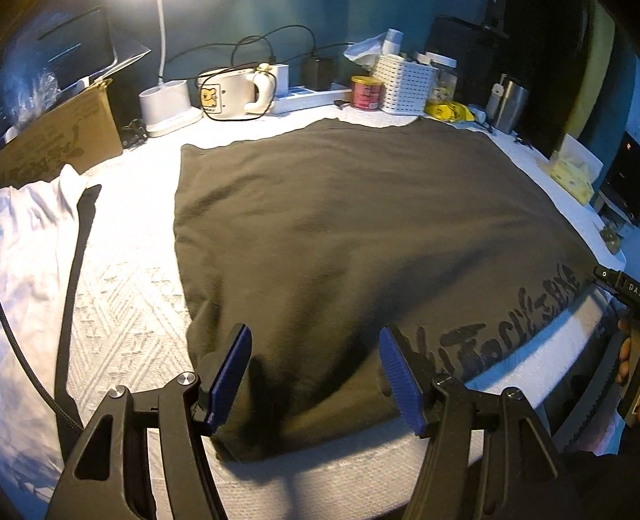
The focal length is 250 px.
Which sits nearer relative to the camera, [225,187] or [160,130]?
[225,187]

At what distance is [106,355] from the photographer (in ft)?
0.402

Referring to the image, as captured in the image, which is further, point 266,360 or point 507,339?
point 507,339

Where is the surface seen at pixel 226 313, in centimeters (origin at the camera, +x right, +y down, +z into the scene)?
(-5.7, 3.2, 14.6)

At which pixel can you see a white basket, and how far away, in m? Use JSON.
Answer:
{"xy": [405, 87], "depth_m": 0.377}

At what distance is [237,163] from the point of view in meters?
0.241

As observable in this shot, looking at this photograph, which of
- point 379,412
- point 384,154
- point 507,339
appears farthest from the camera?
point 384,154

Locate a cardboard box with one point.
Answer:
[58, 133]

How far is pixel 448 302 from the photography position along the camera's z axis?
17.2 centimetres

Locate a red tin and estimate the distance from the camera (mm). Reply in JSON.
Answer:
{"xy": [364, 91], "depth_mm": 387}

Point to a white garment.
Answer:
[25,248]

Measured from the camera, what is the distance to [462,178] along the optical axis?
28.8 cm

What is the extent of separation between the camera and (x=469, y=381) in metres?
0.138

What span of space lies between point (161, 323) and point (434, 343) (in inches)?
7.30

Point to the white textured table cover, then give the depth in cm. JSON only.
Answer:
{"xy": [124, 289], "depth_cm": 15.6}

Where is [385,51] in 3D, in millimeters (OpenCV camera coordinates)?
(127, -399, 352)

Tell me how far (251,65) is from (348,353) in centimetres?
44.2

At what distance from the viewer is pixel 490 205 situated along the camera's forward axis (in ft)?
0.848

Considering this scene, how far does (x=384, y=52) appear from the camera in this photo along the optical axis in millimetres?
355

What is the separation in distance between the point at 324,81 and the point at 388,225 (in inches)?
14.03

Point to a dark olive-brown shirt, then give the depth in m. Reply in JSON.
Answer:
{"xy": [338, 223], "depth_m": 0.198}

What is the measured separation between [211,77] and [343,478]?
1.603 feet

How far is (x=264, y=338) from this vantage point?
13.2cm
